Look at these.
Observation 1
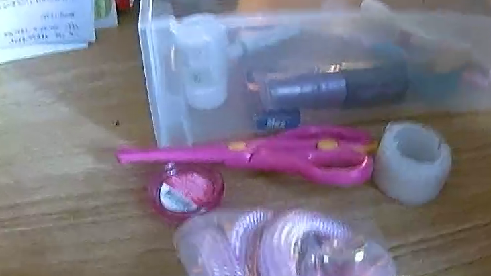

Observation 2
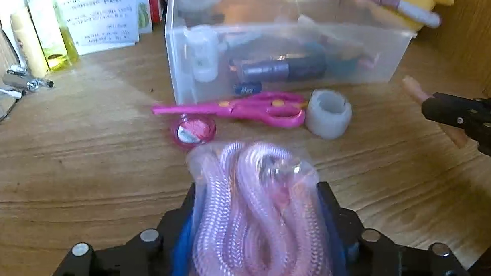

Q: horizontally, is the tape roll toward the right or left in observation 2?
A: right
